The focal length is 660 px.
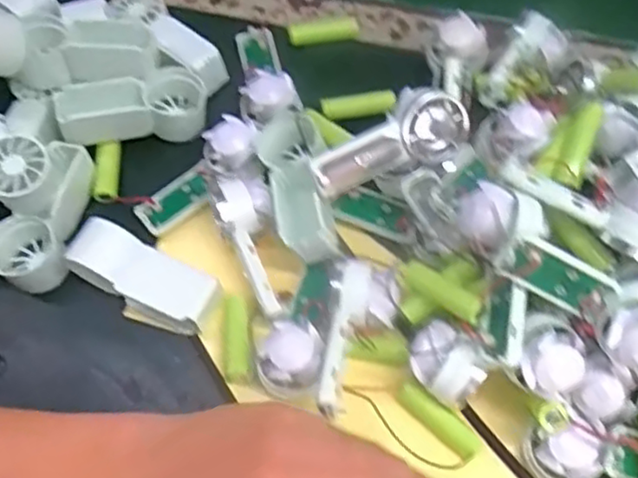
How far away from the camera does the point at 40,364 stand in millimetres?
408

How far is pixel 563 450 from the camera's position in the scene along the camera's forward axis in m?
0.33

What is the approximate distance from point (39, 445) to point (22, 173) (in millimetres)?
164

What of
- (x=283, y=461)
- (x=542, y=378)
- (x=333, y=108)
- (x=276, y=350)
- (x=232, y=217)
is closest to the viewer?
(x=283, y=461)

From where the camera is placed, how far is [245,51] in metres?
0.49

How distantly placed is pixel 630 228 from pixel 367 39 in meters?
0.25

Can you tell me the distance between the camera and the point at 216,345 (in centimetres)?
39.4

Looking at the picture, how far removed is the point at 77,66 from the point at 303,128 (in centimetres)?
15.2

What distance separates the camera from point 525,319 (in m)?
0.33

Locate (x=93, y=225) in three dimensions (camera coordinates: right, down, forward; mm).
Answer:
(-134, -8, 398)

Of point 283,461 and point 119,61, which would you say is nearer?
point 283,461

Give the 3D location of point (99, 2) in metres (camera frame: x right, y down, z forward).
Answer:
(-0.157, -0.170, 0.478)

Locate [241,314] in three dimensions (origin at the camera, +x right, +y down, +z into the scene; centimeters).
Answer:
(-4.6, 4.5, 39.7)

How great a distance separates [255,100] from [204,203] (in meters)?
0.07

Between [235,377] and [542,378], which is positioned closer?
[542,378]

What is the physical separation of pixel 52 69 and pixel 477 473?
1.172 feet

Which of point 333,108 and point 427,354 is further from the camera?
point 333,108

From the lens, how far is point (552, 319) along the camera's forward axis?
33.2cm

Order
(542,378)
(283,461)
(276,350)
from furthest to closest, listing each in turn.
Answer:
(276,350) → (542,378) → (283,461)

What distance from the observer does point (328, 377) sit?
0.34 m

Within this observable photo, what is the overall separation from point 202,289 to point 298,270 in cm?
6.1

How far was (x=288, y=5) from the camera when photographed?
1.693 ft

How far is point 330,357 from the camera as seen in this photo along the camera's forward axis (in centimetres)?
34.4
